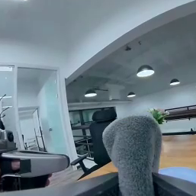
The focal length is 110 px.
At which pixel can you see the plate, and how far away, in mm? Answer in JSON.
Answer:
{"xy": [184, 175], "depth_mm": 303}

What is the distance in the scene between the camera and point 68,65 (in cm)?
302.5

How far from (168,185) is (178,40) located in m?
4.192

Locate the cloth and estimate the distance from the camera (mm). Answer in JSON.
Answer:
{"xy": [133, 165], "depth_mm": 76}

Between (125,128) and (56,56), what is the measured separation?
3.280 m

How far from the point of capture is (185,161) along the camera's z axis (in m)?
0.413

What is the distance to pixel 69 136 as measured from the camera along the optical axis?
274.2 cm

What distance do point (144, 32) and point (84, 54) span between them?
1.309m

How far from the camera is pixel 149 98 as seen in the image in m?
5.075

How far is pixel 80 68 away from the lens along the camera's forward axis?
2.578 meters

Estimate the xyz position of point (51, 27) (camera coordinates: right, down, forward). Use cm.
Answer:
(-114.3, -159.8, 260.0)

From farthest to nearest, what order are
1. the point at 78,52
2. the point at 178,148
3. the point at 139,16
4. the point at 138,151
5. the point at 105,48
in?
the point at 78,52 → the point at 105,48 → the point at 139,16 → the point at 178,148 → the point at 138,151

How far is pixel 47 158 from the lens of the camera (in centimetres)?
17.0

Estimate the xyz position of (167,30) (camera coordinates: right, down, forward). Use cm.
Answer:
(177.1, -201.4, 265.5)

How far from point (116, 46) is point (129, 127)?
198.6 cm

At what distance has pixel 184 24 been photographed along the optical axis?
2.308m

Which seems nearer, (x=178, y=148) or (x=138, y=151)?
(x=138, y=151)

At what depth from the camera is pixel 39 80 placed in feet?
11.122

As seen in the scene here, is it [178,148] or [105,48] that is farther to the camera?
[105,48]
